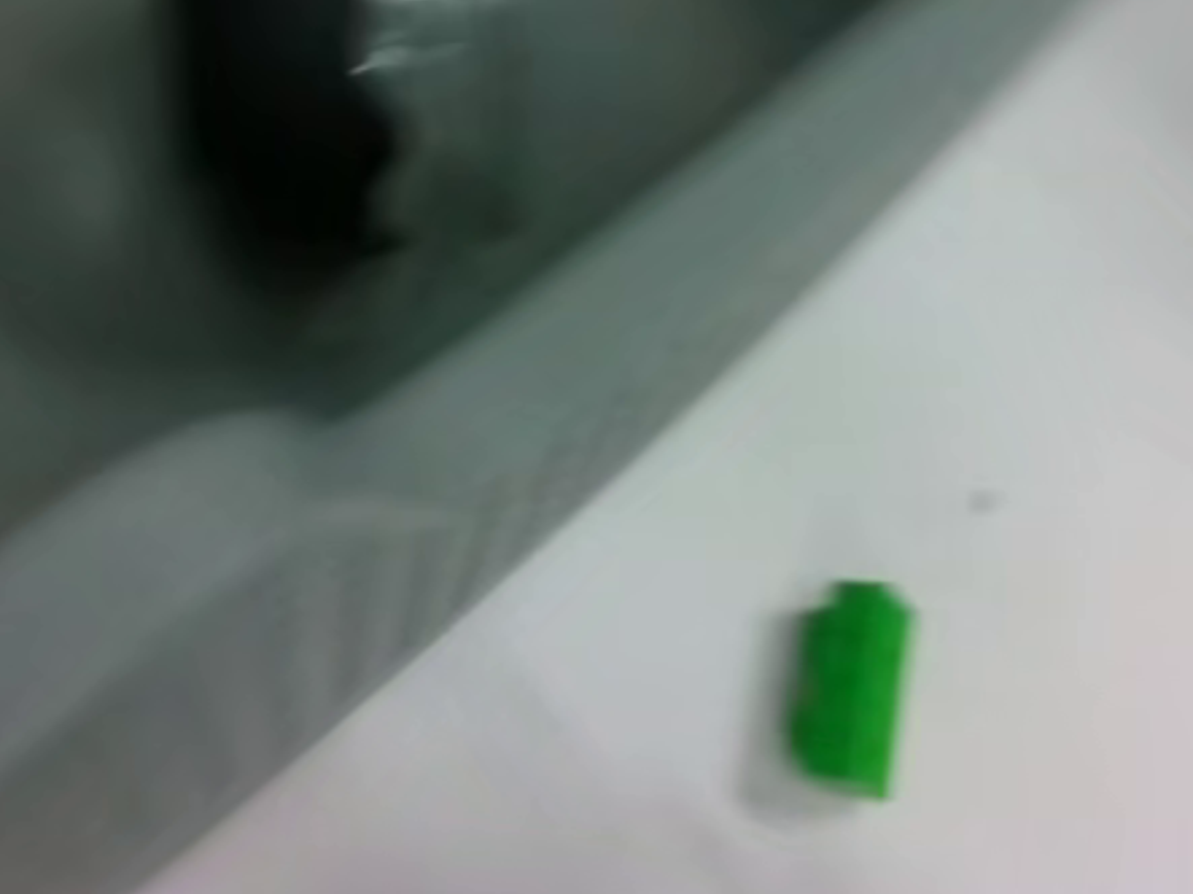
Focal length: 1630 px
Taking its longest dimension, the green block measures about 3.3 cm.
The breadth of the green block is about 1.7 cm.
The green block is at a depth of 26.7 cm.
